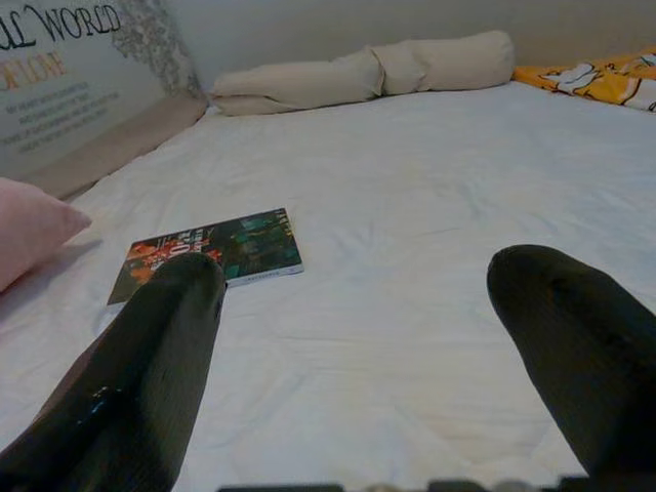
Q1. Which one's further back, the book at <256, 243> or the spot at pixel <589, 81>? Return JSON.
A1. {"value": "spot at pixel <589, 81>"}

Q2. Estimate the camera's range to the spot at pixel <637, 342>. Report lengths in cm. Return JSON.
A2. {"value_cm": 6.2}

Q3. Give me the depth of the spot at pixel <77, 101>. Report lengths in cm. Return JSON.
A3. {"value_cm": 86.0}

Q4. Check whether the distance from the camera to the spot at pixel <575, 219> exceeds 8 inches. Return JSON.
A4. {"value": true}

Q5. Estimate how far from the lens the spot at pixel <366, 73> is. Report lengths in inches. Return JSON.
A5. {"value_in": 43.4}

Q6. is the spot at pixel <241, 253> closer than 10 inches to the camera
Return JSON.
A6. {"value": false}

